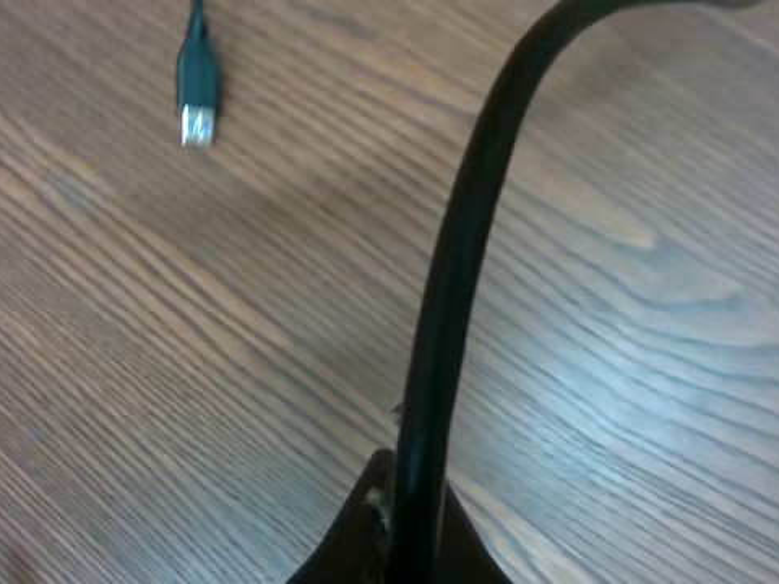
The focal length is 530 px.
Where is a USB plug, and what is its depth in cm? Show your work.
Location: (195, 62)
Opposite edges: (177, 73), (218, 73)
Size in the image = 218 - 177 = 41 px
Real size ~ 1.7 cm
Distance = focal length * real size / size in the image = 530 * 1.7 / 41 = 22.0 cm
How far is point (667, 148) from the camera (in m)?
0.212
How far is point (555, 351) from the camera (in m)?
0.209
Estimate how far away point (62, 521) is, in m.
0.218
